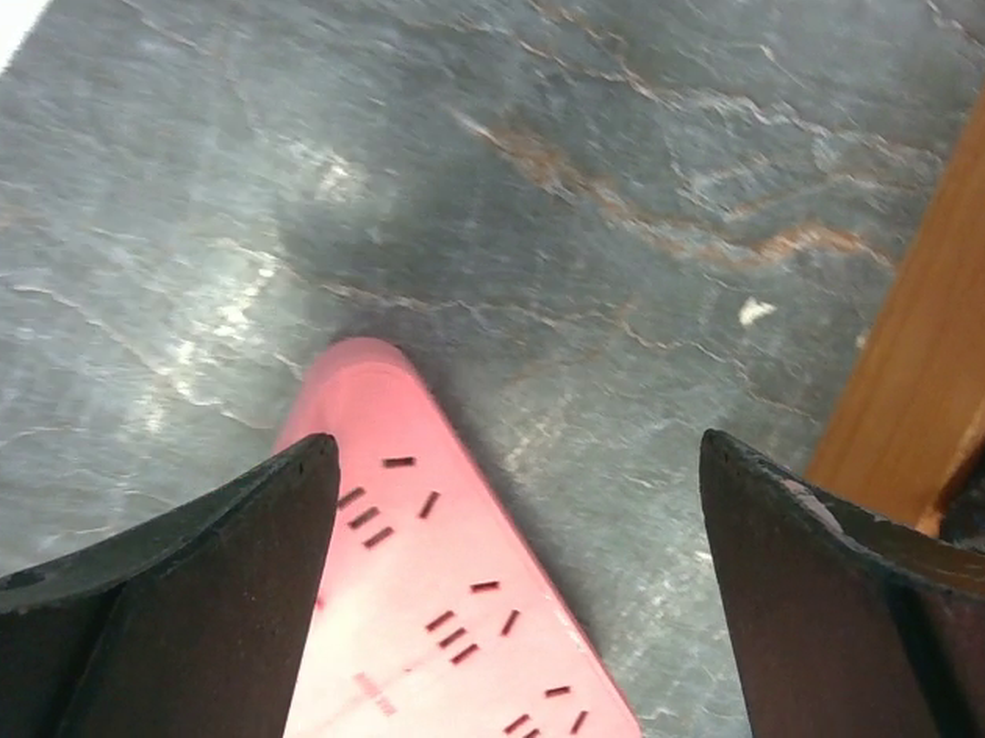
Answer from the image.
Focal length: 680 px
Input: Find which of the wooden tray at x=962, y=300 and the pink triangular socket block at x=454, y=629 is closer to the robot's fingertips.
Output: The pink triangular socket block, it's closer.
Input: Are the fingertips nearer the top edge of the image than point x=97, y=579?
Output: Yes.
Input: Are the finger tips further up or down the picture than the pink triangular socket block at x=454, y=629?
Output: The finger tips are further up in the picture.
